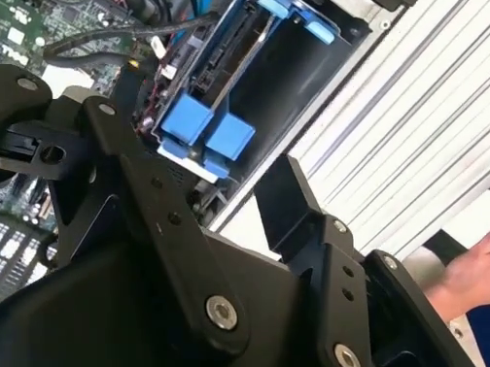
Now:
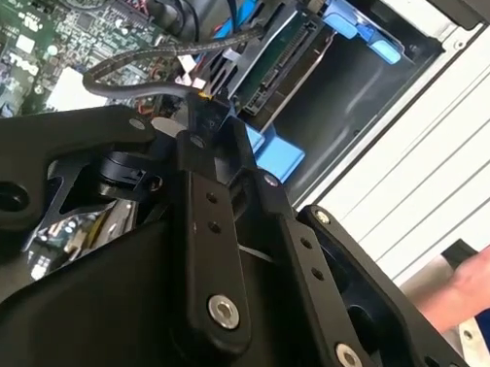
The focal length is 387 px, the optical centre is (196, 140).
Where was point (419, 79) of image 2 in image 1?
[351, 57]
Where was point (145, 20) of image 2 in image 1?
[124, 14]
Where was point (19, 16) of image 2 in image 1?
[11, 10]
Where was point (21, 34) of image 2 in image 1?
[12, 27]
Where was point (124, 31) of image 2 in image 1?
[106, 24]
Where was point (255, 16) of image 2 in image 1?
[211, 4]
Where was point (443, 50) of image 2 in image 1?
[371, 30]
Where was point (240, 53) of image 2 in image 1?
[202, 40]
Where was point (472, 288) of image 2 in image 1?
[463, 286]
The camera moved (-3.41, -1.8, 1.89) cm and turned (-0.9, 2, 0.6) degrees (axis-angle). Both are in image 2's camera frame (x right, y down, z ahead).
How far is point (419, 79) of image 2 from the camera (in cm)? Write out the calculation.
Match in image 1: (351, 57)
Lens distortion: small
With the camera's turn undone = (351, 57) rotated by (0.9, -2, -0.6) degrees = (335, 50)
Parallax in x = 335 - 419 = -84 px
Pixels from centre = 335 - 196 = 139 px
Depth = (focal length * move right - pixels from centre * move ahead) / parallax = (387 * (-3.41) - 139 * 1.89) / (-84) = (-1319.67 - 262.71) / (-84) = -1582.38 / (-84) = 18.8 cm
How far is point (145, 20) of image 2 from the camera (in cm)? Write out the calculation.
Match in image 1: (124, 14)
Lens distortion: small
With the camera's turn undone = (124, 14) rotated by (0.9, -2, -0.6) degrees = (108, 7)
Parallax in x = 108 - 145 = -37 px
Pixels from centre = 108 - 196 = -88 px
Depth = (focal length * move right - pixels from centre * move ahead) / parallax = (387 * (-3.41) - (-88) * 1.89) / (-37) = (-1319.67 - (-166.32)) / (-37) = -1153.35 / (-37) = 31.2 cm
